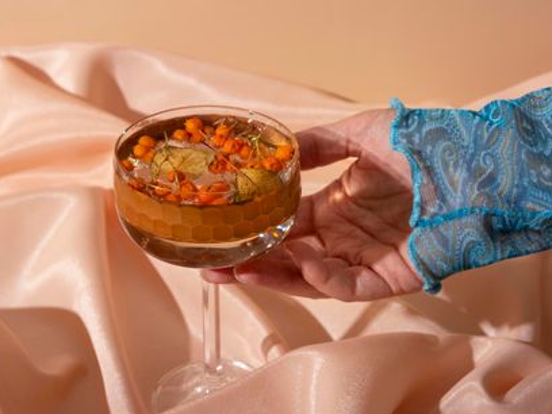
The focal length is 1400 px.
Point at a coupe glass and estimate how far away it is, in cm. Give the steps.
Position in the image: (206, 209)
Endpoints: (195, 398), (211, 106)
Apparent size = √((211 - 195)² + (398 - 106)²) = 292 px
Actual size ≈ 15.5 cm
Distance = focal length × actual size / apparent size = 1400 × 15.5 / 292 = 74.3 cm
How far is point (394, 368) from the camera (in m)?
0.769
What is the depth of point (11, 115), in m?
1.001
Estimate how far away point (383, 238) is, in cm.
85.2
